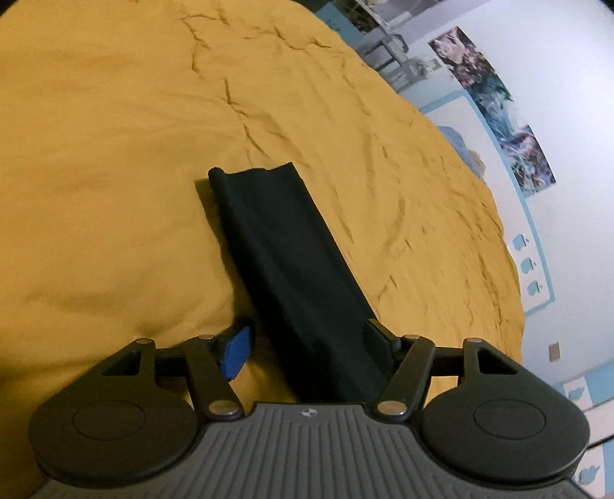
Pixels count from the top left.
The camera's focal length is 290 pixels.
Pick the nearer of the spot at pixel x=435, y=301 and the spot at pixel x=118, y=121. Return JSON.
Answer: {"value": "spot at pixel x=118, y=121"}
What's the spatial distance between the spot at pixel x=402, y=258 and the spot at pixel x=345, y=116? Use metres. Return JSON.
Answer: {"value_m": 0.240}
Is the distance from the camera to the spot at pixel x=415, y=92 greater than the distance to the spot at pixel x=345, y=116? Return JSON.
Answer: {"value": true}
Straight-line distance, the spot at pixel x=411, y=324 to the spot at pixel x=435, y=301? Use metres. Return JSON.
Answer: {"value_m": 0.151}
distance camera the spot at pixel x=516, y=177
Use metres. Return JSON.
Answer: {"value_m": 1.500}
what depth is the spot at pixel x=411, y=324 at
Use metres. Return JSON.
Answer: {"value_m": 0.358}
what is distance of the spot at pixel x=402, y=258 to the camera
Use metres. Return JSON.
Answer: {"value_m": 0.410}
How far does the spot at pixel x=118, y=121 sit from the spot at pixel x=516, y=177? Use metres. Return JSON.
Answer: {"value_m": 2.108}
